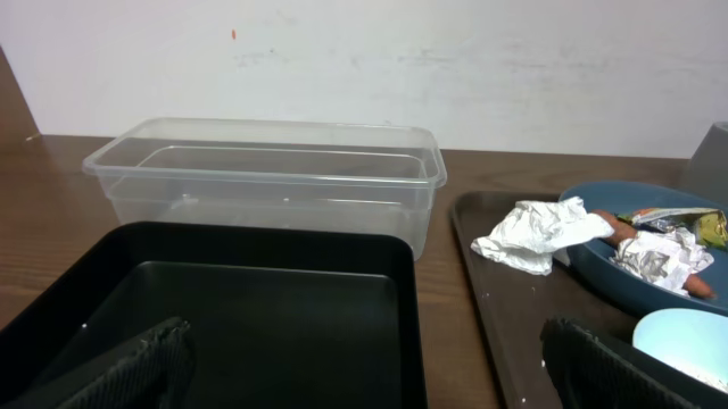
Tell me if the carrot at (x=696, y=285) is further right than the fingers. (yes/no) yes
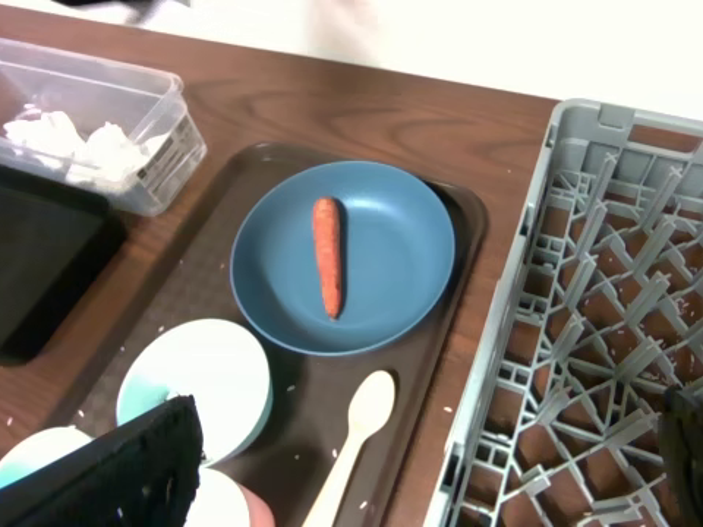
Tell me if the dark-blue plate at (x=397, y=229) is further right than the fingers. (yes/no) no
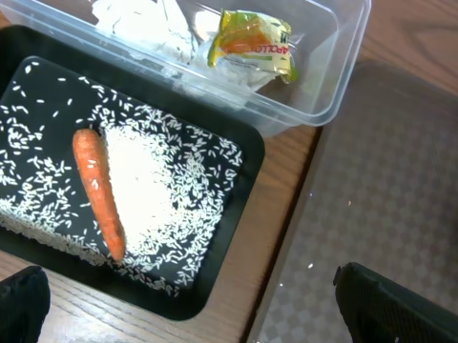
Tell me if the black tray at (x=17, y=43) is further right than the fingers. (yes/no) no
